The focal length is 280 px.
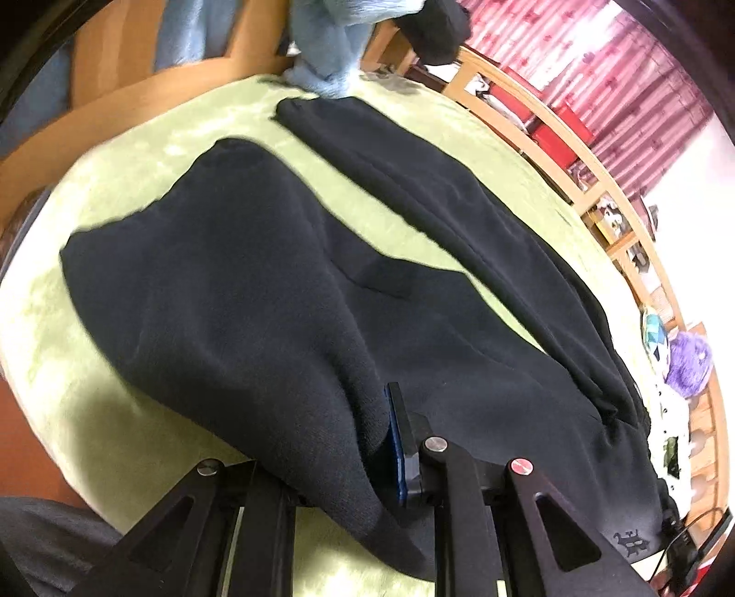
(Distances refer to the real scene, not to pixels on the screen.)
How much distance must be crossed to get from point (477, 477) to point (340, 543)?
4.37 inches

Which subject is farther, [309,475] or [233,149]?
[233,149]

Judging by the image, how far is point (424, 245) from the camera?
284 millimetres

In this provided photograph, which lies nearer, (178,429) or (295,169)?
(178,429)

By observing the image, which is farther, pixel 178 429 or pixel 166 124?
pixel 166 124

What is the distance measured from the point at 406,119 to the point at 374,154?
1.003ft

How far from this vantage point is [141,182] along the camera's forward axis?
0.17m

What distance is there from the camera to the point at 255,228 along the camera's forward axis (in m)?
0.16

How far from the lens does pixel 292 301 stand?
5.54 inches

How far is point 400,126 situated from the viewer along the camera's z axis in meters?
0.37

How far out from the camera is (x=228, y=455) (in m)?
0.12

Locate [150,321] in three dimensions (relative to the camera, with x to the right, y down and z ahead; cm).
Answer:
(-10.6, 0.1, 11.4)

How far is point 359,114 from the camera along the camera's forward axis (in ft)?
1.11

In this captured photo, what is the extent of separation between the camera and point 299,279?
14.8cm

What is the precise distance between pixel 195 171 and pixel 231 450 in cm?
19.6

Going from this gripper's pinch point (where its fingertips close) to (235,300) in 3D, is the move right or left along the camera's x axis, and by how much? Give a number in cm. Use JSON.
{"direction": "left", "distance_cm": 6.4}

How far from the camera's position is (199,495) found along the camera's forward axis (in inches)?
2.08

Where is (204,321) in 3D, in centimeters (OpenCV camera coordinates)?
(-7.7, 0.1, 12.3)

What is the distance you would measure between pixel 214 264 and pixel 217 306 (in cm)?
2.8

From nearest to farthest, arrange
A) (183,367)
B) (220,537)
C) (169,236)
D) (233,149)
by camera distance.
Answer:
1. (220,537)
2. (183,367)
3. (169,236)
4. (233,149)

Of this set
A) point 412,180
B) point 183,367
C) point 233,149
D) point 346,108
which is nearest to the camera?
point 183,367

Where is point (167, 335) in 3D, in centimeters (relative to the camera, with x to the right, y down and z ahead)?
(-9.3, 0.8, 11.2)

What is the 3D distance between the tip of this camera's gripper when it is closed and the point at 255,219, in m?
0.12

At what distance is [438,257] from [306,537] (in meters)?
0.27

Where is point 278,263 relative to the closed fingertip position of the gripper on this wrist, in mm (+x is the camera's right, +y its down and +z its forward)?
(-46, -65, 18)

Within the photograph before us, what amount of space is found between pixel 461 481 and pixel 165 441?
0.450 ft

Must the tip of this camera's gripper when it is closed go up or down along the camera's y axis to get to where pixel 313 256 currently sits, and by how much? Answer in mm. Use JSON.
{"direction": "up", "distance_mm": 71}
